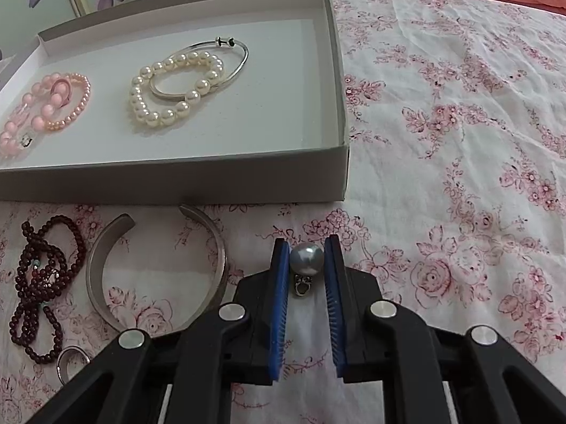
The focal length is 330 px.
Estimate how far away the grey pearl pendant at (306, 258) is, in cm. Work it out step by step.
Physical size ≈ 1.3 cm
Edge pixels: (306, 243), (306, 276)
Size in pixels = 276 − 243 = 33 px
Distance = focal length × physical size ÷ size in pixels = 330 × 1.3 ÷ 33 = 13.0 cm
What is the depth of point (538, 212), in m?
0.131
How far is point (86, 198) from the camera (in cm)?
14.2
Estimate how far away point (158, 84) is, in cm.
21.1
